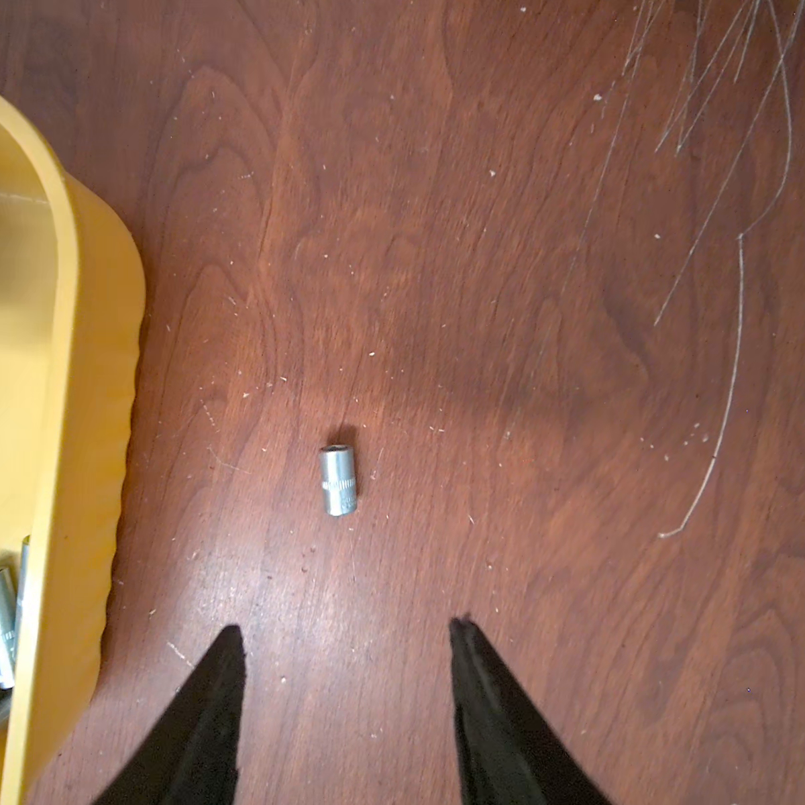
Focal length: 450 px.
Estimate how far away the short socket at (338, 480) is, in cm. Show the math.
Real size ≈ 2.6 cm
Endpoints: (336, 445), (341, 515)
Size in the image = √((341 - 336)² + (515 - 445)²) = 70 px
Depth = focal length · real size / size in the image = 450 · 2.6 / 70 = 16.7 cm
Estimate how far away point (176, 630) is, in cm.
19.6
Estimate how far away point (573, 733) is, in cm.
18.8
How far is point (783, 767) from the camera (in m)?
0.185
